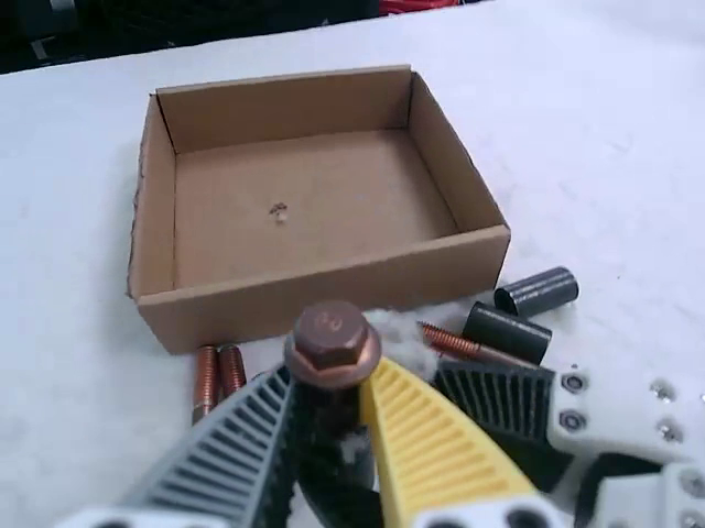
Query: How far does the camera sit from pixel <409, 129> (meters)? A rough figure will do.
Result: 0.31 m.
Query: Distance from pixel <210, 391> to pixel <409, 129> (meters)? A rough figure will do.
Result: 0.20 m.
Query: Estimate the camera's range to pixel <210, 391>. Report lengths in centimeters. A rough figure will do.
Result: 19 cm.
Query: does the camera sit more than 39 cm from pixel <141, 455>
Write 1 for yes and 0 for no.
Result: 0
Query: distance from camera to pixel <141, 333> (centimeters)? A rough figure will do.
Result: 22 cm.
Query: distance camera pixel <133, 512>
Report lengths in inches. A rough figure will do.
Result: 3 in.
